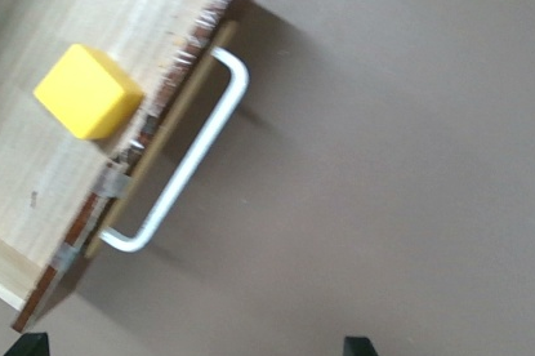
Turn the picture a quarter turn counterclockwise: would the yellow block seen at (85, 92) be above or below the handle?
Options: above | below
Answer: below
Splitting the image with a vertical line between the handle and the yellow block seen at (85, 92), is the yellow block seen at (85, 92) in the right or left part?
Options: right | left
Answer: left
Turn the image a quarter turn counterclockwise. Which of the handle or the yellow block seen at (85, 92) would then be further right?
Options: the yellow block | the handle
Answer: the handle
